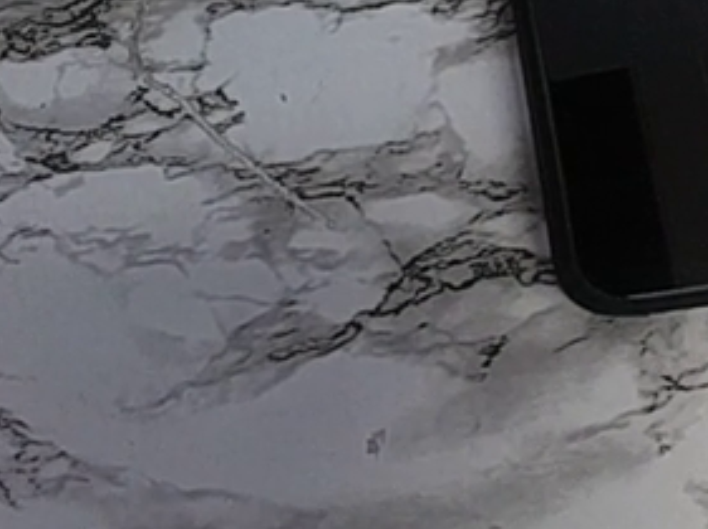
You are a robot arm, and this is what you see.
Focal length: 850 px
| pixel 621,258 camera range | 176 mm |
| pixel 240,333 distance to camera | 187 mm |
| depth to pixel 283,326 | 187 mm |
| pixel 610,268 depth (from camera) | 176 mm |
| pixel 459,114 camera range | 196 mm |
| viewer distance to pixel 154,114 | 200 mm |
